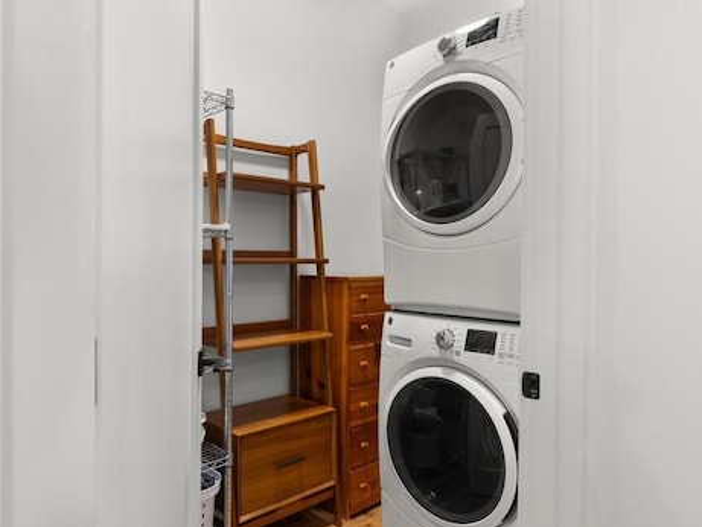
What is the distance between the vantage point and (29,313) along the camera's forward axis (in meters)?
0.31

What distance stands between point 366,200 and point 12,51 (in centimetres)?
243

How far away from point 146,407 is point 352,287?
1.60 metres

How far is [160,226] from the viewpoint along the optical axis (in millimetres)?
618

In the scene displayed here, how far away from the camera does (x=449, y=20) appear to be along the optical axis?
2548 mm

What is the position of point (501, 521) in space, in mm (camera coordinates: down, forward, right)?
(717, 1288, 419)

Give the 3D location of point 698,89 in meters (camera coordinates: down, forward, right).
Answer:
(-0.27, 0.71, 0.54)

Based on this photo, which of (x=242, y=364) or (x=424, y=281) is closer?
(x=424, y=281)

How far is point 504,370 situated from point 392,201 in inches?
29.0

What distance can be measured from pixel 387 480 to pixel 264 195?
1373 mm

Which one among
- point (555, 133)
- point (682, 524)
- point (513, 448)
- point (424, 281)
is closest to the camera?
point (682, 524)

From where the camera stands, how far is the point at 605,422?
81cm

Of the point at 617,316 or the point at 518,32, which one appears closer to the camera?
the point at 617,316

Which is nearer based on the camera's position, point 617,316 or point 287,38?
point 617,316

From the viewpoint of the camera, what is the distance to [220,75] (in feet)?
6.92

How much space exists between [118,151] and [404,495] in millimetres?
1508

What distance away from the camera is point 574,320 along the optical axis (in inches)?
33.4

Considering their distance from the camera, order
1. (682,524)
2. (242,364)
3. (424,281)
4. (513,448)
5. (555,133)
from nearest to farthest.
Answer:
1. (682,524)
2. (555,133)
3. (513,448)
4. (424,281)
5. (242,364)

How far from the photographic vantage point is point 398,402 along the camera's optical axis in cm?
161

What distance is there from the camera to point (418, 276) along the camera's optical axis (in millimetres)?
1631

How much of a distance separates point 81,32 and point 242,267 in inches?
73.4

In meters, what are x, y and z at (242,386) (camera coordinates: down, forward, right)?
(0.57, 2.16, -0.50)

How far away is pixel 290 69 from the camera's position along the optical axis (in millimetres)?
2369
